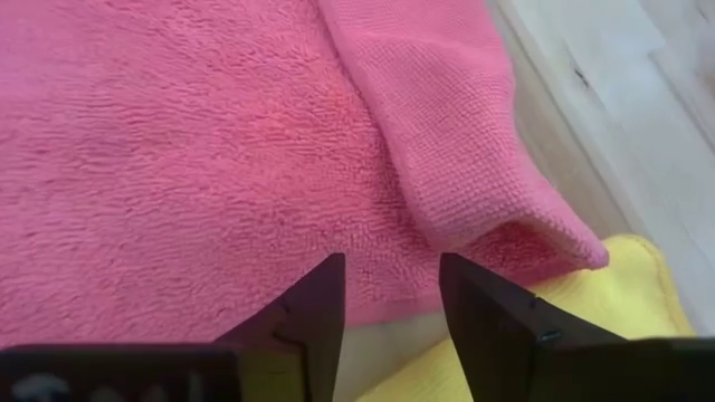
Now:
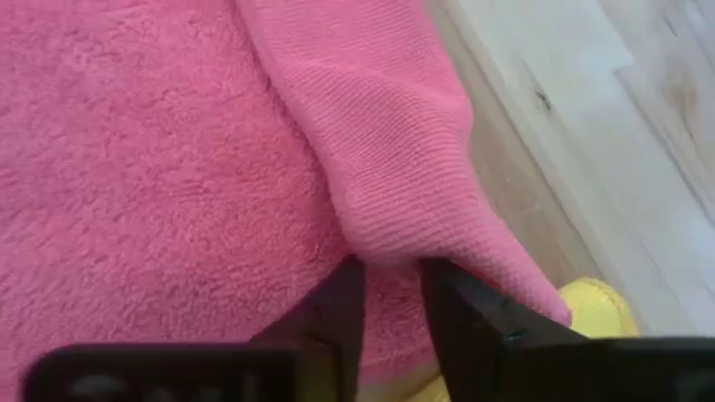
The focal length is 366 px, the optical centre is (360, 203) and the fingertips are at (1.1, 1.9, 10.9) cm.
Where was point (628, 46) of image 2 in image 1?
[661, 29]
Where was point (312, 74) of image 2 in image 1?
[373, 44]
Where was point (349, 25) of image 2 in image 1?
out of view
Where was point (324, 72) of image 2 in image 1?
[383, 42]
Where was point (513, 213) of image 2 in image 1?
[553, 175]
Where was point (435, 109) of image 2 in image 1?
[480, 75]
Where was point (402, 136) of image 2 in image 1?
[451, 100]
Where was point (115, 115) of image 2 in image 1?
[212, 71]
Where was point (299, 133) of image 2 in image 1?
[362, 95]
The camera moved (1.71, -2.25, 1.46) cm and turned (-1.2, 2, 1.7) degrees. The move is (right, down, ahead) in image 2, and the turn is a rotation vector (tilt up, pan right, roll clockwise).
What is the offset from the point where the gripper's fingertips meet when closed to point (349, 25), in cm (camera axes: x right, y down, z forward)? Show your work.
In image 1: out of view, so can't triangulate
Estimated depth ≈ 12.7 cm
Right of the camera = (x − centre x) × depth ÷ focal length = (349 − 360) × 12.7 ÷ 366 = -0.4 cm
Down from the camera = (y − centre y) × depth ÷ focal length = (25 − 203) × 12.7 ÷ 366 = -6.2 cm
Offset = (right, down, depth) − fingertips = (-0.4, -6.2, 12.7) − (1.1, 1.9, 10.9) = (-1.5, -8.1, 1.8) cm
If I closed now, would that point be between the fingertips? no
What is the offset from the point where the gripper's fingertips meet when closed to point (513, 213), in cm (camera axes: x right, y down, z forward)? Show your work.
In image 1: (553, 175)
Lens distortion: small
With the camera's turn undone = (553, 175) rotated by (1.2, -2, -1.7) degrees = (536, 162)
Shift in y = 162 − 213 = -51 px
Pixels from centre = 162 − 203 = -41 px
Depth = (focal length × move down − pixels from centre × move ahead) ÷ shift = (366 × (-2.25) − (-41) × 1.46) ÷ (-51) = (-823.5 − (-59.86)) ÷ (-51) = -763.64 ÷ (-51) = 15.0 cm
Right of the camera = (x − centre x) × depth ÷ focal length = (513 − 360) × 15.0 ÷ 366 = 6.3 cm
Down from the camera = (y − centre y) × depth ÷ focal length = (213 − 203) × 15.0 ÷ 366 = 0.4 cm
Offset = (right, down, depth) − fingertips = (6.3, 0.4, 15.0) − (1.1, 1.9, 10.9) = (5.2, -1.5, 4.1) cm
If I closed now, would that point be between the fingertips? no
